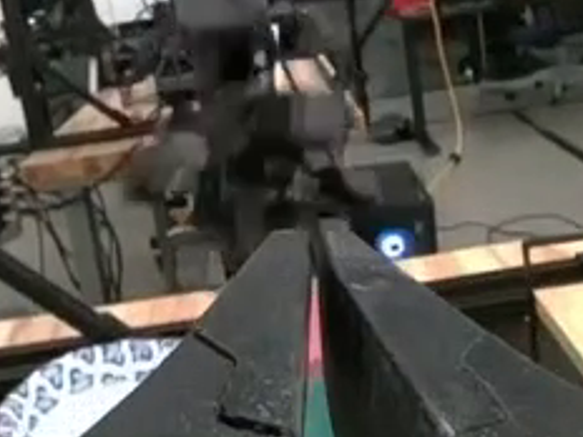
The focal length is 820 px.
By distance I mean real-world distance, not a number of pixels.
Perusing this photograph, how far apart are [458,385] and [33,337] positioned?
0.869 m

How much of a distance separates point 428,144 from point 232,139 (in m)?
4.085

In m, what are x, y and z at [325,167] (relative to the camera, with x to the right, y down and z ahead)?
(0.022, -0.036, 0.558)

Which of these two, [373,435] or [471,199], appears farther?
[471,199]

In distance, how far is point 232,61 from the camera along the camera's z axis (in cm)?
54.3

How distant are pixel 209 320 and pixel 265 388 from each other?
0.044ft

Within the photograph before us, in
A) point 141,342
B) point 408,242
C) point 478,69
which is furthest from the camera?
point 478,69

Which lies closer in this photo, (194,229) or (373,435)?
(373,435)

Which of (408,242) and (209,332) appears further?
(408,242)

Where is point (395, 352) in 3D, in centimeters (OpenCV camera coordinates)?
(0.9, 1.2, 7.4)

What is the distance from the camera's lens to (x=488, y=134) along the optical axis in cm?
455.7

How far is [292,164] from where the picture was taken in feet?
1.794

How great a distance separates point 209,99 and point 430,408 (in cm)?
49.5

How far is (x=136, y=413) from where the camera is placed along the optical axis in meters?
0.063

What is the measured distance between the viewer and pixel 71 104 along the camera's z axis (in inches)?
94.54

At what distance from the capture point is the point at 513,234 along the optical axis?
3.196m

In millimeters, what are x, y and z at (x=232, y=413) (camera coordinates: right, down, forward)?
(-5, 14, 63)

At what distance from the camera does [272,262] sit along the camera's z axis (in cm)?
9.3

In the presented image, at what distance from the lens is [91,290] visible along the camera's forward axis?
1.910 meters

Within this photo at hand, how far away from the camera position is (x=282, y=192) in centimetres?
55.3

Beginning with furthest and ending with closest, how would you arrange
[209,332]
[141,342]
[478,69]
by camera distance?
1. [478,69]
2. [141,342]
3. [209,332]

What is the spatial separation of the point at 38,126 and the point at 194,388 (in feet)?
7.010

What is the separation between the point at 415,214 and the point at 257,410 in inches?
87.42
